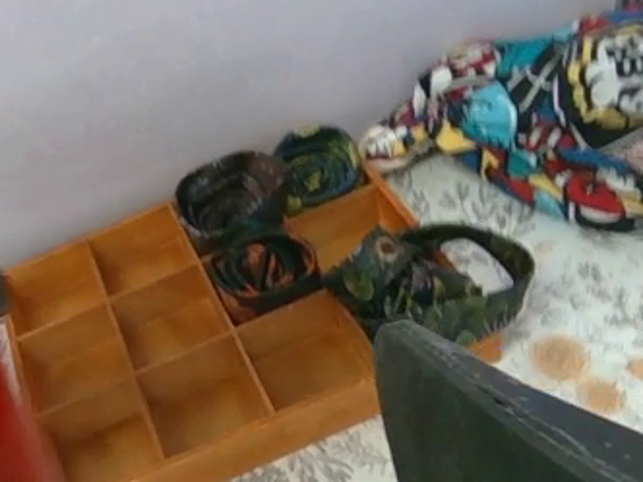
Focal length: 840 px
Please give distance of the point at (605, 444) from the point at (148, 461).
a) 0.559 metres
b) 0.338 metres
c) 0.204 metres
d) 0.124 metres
a)
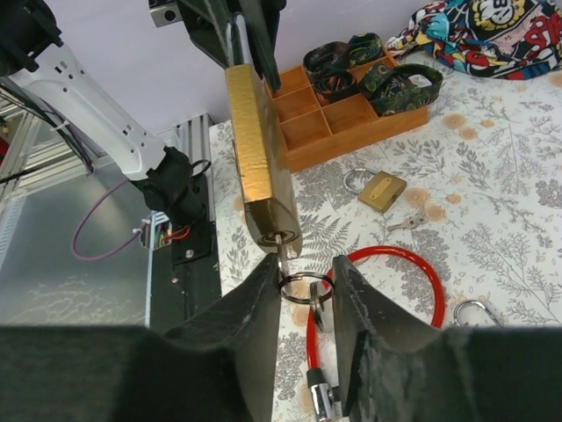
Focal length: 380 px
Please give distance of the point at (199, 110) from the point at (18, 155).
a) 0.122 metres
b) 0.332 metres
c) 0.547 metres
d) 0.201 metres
c)
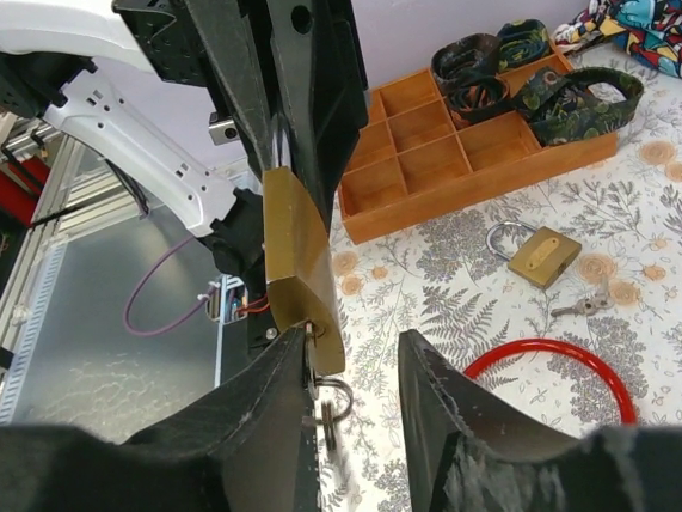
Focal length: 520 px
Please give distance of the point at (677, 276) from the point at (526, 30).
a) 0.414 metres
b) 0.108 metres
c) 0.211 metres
a)
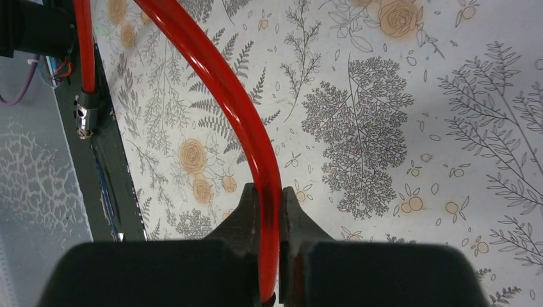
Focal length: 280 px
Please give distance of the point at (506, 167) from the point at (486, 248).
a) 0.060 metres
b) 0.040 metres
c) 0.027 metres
a)
